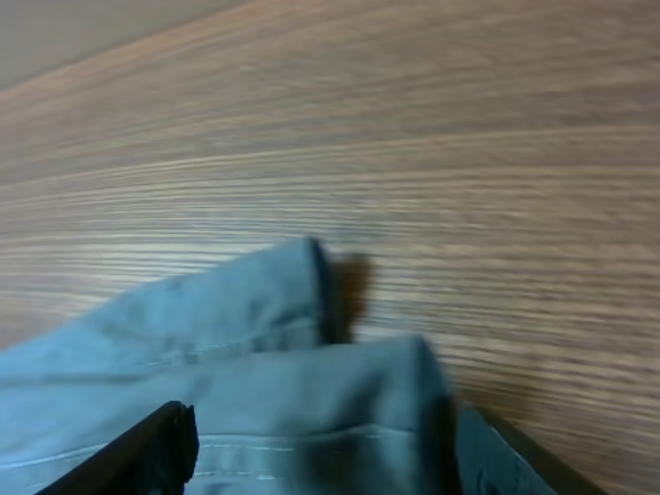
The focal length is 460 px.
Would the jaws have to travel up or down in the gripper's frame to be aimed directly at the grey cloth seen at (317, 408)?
down
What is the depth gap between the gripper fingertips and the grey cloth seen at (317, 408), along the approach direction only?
about 0.034 metres
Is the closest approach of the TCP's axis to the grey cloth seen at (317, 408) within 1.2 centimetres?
nope
